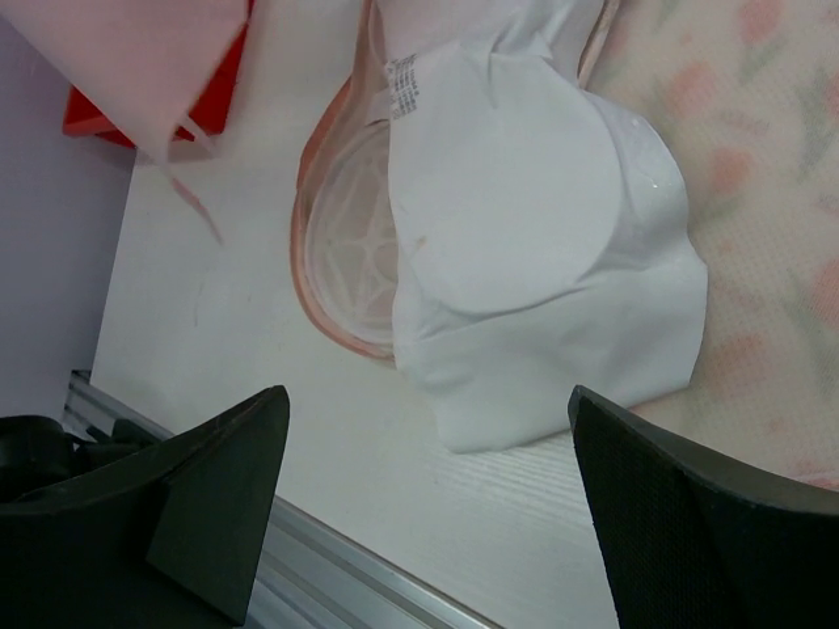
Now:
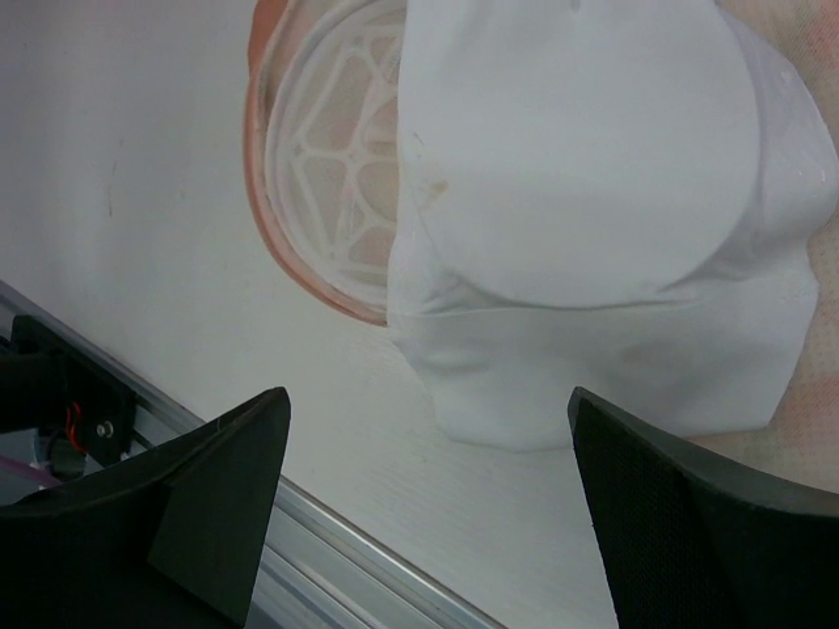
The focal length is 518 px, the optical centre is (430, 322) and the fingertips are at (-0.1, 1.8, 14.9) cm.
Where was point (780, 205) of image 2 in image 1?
[645, 205]
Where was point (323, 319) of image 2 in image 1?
[351, 373]
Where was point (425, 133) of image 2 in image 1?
[409, 205]
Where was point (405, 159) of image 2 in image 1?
[397, 226]
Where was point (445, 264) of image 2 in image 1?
[428, 295]
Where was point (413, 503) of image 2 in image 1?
[426, 523]
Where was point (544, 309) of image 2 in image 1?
[500, 314]
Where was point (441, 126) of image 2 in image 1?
[418, 198]
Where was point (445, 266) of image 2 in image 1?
[428, 297]
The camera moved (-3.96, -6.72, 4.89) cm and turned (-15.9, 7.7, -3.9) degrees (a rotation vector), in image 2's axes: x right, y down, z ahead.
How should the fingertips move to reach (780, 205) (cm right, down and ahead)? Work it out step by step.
In image 1: (645, 205)
Lens distortion: small
Without the rotation = (645, 205) rotated by (15.9, -7.7, 3.9) degrees = (597, 64)
Shift in x = 597 - 780 = -183 px
Pixels from centre = 597 - 430 = 167 px
Depth = (focal length · move right - pixels from centre · move ahead) / shift = (518 · (-3.96) - 167 · 4.89) / (-183) = (-2051.28 - 816.63) / (-183) = -2867.91 / (-183) = 15.7 cm
Right of the camera ≈ 10.8 cm
Down from the camera ≈ -3.6 cm
From the fingertips = (right, down, depth) - fingertips = (10.8, -3.6, 15.7) - (-0.1, 1.8, 14.9) = (10.9, -5.4, 0.8) cm
Would the fingertips close on that exact spot? no
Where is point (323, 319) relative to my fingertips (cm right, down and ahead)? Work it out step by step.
In image 1: (351, 373)
Lens distortion: small
Without the rotation = (351, 373) rotated by (15.9, -7.7, 3.9) degrees = (277, 219)
Shift in y = 219 - 319 = -100 px
Pixels from centre = 219 - 322 = -103 px
Depth = (focal length · move down - pixels from centre · move ahead) / shift = (518 · (-6.72) - (-103) · 4.89) / (-100) = (-3480.96 - (-503.67)) / (-100) = -2977.29 / (-100) = 29.8 cm
Right of the camera = (x - centre x) · depth / focal length = (323 - 430) · 29.8 / 518 = -6.2 cm
Down from the camera = (y - centre y) · depth / focal length = (319 - 322) · 29.8 / 518 = -0.2 cm
From the fingertips = (right, down, depth) - fingertips = (-6.2, -0.2, 29.8) - (-0.1, 1.8, 14.9) = (-6.1, -2.0, 14.9) cm
Would the fingertips close on that exact spot? no
